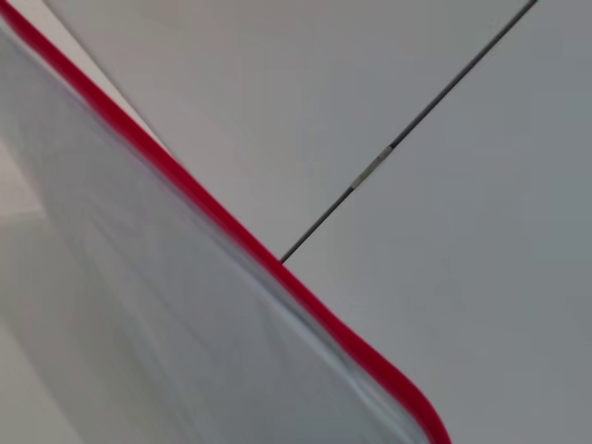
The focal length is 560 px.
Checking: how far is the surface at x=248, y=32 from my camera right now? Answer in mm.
438 millimetres
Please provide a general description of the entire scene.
The photo shows a plain grey surface crossed by a thin dark diagonal line that has a short lighter section. In front of it, a translucent, pale sheet-like item with a coloured red edge runs diagonally from the upper left to the lower right. Much of the view is smooth and slightly blurred.
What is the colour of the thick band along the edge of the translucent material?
Red
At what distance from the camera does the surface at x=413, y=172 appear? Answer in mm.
398 millimetres
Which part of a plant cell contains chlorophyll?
The chloroplast
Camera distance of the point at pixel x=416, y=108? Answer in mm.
383 millimetres
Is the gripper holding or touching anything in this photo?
No gripper can be clearly identified in the photo, so it cannot be determined whether it is holding or touching anything.
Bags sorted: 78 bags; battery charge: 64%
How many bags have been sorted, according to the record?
According to the record, 78 bags have been sorted.
